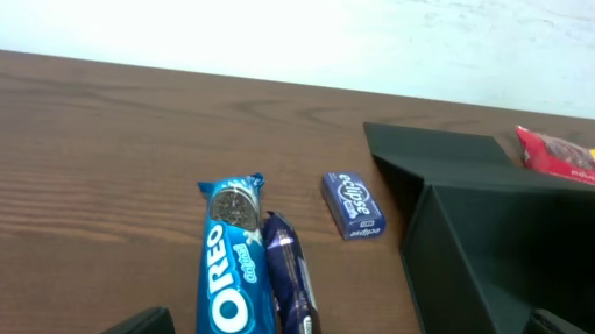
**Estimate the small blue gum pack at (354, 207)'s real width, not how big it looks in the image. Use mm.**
Best guess: 40 mm.

